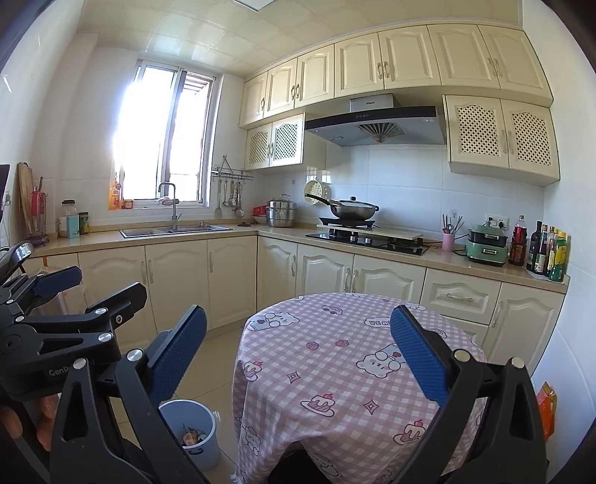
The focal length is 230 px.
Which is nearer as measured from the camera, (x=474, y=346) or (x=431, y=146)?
(x=474, y=346)

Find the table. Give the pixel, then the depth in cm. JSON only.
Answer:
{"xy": [335, 357], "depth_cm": 41.0}

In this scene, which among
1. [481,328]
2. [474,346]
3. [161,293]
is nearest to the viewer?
[474,346]

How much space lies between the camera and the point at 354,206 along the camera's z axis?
1.454 meters

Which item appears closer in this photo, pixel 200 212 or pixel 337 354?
pixel 337 354

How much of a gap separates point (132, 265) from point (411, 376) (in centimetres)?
135.4

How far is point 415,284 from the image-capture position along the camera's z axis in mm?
1017

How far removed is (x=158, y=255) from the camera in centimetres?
117.9

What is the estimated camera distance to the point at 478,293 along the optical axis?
0.801 meters

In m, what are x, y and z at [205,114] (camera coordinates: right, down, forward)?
(-0.919, -1.285, 1.924)

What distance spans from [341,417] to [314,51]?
2145mm

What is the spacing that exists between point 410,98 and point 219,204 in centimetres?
184.2

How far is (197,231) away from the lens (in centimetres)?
148.3

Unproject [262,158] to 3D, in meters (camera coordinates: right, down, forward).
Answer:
(-0.332, -0.796, 2.058)

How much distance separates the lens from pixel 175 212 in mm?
1622

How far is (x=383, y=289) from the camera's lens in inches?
44.59

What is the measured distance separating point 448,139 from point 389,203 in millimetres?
700

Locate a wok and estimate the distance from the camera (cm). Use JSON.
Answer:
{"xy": [354, 208], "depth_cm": 145.9}

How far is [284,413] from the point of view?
270mm

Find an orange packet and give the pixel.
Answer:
(547, 408)
